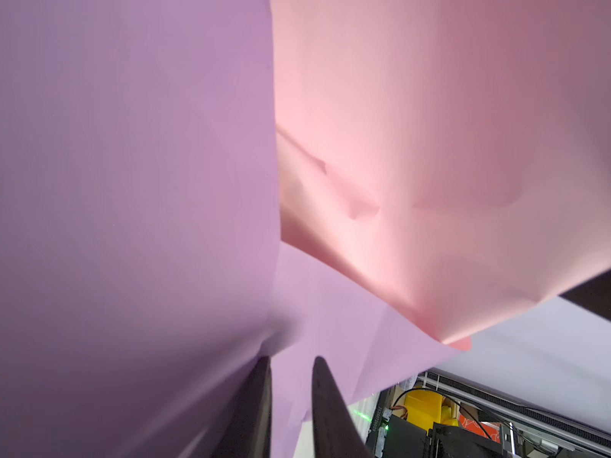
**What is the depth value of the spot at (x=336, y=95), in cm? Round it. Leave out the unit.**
8

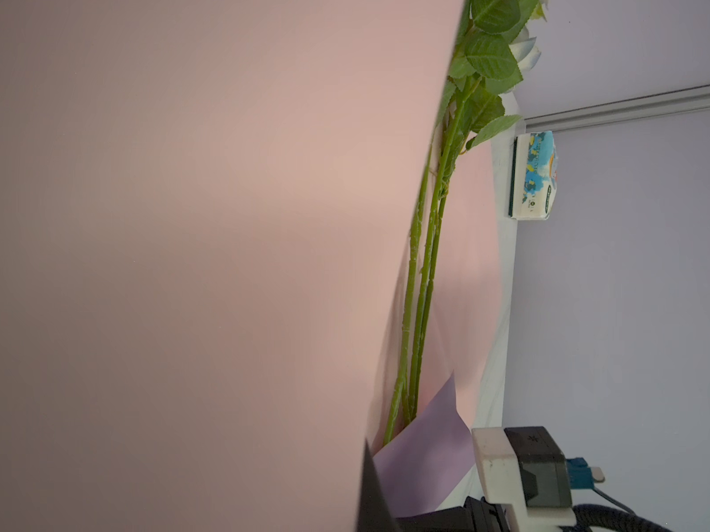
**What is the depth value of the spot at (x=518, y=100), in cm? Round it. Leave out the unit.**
59

